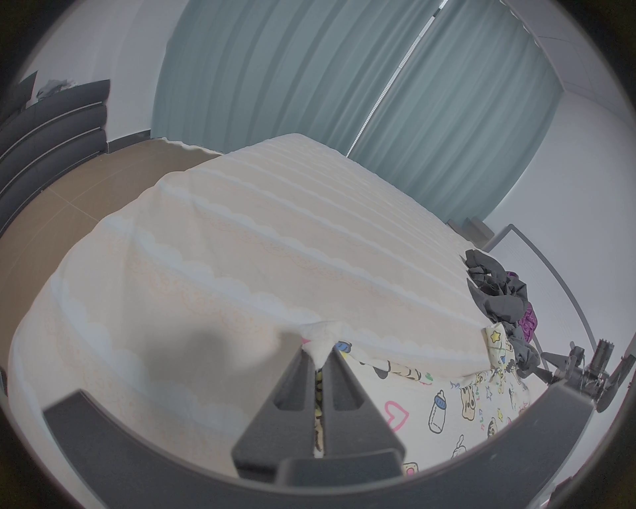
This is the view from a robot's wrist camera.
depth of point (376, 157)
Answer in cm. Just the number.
114.3
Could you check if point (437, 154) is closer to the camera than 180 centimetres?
Yep
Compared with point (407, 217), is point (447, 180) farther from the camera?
Yep
